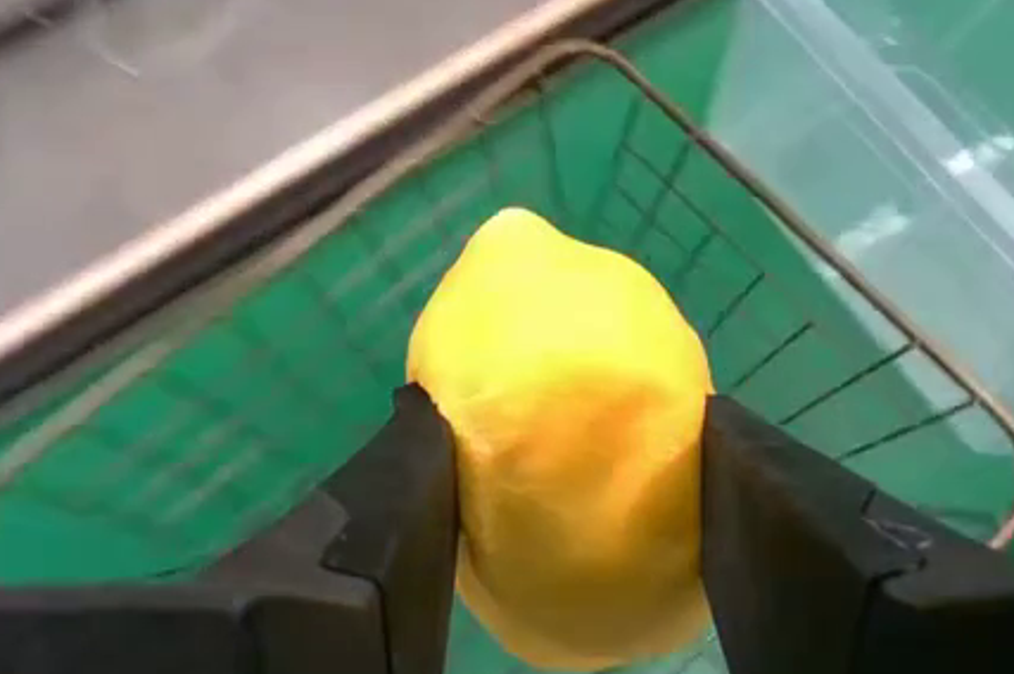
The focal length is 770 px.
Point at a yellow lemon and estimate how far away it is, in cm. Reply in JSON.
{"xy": [559, 364], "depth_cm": 9.3}
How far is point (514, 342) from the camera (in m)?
0.097
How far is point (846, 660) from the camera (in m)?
0.063
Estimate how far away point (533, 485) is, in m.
0.092
